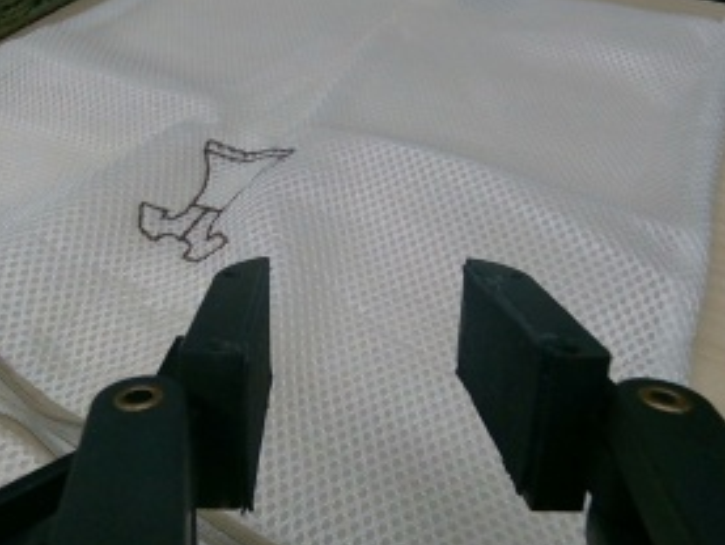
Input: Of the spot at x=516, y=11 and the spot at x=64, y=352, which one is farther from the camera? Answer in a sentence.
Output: That would be the spot at x=516, y=11.
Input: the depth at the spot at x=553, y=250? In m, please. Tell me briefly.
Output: About 0.228 m from the camera.
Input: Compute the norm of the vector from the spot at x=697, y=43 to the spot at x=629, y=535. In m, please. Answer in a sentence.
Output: I'd say 0.376 m.
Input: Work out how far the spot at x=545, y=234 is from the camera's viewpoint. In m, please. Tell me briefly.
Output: About 0.231 m from the camera.
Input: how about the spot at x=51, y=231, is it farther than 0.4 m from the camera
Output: No
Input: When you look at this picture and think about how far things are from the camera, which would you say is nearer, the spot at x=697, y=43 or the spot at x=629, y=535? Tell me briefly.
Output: Going with the spot at x=629, y=535.
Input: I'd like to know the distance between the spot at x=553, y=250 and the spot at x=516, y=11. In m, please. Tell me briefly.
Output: ~0.229 m
